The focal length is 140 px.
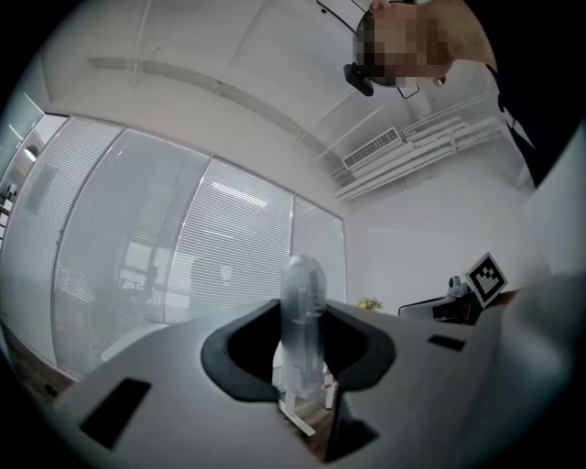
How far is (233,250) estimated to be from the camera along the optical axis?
44.05 inches

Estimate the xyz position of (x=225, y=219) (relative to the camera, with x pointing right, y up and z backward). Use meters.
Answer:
(-0.593, 0.135, -1.131)

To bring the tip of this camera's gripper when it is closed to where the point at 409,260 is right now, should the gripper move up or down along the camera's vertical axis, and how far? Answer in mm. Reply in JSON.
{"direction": "down", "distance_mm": 284}

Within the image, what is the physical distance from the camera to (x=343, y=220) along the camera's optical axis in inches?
87.77

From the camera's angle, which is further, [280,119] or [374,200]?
[374,200]

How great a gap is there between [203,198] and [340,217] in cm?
191.6

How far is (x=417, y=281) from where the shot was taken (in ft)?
4.358

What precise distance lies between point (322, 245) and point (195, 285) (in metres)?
1.479

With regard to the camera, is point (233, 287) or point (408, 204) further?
point (408, 204)

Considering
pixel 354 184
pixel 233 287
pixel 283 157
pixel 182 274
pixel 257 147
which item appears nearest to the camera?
pixel 182 274

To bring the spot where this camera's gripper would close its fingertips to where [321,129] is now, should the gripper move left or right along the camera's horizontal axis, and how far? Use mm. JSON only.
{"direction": "right", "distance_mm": 400}

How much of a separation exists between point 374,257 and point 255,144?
2.239 metres

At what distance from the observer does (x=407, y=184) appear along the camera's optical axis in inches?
66.98

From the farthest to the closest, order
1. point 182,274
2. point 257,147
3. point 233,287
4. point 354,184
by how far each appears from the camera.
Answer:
point 354,184 → point 257,147 → point 233,287 → point 182,274

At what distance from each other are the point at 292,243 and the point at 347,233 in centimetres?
115.4

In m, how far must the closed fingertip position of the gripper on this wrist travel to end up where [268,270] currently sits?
1.219

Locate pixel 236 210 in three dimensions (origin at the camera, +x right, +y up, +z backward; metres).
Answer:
(-0.527, 0.228, -1.214)

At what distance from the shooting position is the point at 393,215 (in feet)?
5.893

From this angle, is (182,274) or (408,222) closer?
(182,274)

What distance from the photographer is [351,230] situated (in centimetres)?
226.6

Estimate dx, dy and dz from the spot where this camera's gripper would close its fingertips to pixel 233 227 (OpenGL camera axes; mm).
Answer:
(-541, 117, -1047)

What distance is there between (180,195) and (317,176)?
6.027 feet

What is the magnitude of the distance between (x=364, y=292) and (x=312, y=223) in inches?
49.96

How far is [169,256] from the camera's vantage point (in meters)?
0.795

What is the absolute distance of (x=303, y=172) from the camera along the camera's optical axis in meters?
1.885

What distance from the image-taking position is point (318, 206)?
1.916 m

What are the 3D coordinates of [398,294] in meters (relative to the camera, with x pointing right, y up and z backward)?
(1.369, -0.779, -1.461)
